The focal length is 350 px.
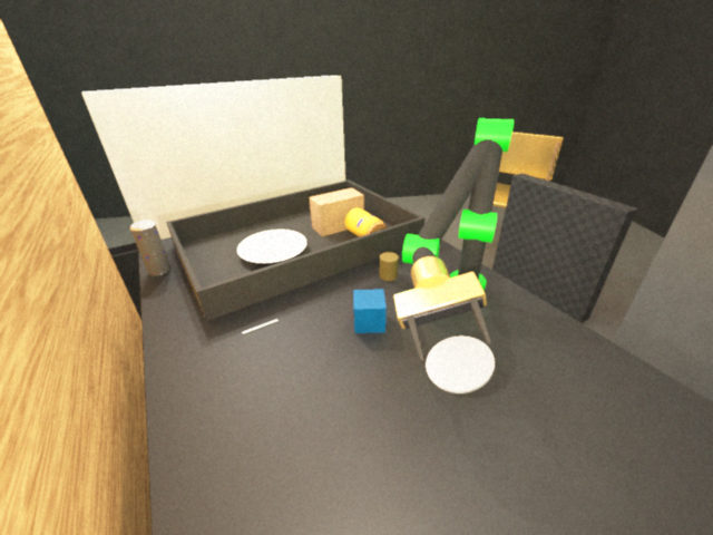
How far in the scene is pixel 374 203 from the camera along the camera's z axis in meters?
1.124

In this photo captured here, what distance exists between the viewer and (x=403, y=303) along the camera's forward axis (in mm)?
588

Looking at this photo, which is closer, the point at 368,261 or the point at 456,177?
the point at 456,177

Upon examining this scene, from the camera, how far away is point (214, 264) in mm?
910

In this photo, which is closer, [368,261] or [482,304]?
[482,304]

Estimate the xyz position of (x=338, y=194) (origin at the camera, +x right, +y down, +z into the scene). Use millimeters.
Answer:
(-55, -219, 1043)

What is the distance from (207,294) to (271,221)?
476mm

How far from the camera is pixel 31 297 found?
0.480 metres

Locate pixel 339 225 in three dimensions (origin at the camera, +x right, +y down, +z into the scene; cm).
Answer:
(-5.2, -12.5, 104.2)

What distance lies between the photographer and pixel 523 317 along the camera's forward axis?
28.14 inches

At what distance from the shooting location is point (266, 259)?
92.0 cm

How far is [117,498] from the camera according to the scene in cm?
54.7

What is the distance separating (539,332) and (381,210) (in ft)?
1.954

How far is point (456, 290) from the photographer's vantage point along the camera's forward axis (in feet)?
1.866

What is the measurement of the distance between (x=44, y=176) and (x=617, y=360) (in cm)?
112.0

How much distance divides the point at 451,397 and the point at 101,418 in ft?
1.914

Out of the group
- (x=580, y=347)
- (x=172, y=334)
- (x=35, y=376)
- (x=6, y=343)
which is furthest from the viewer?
(x=172, y=334)

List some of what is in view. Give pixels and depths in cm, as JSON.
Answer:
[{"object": "can", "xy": [150, 247], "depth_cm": 83.1}, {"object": "jar", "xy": [362, 222], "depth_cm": 96.1}, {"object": "coaster", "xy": [460, 365], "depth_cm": 47.2}, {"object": "cube", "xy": [369, 311], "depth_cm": 65.6}]
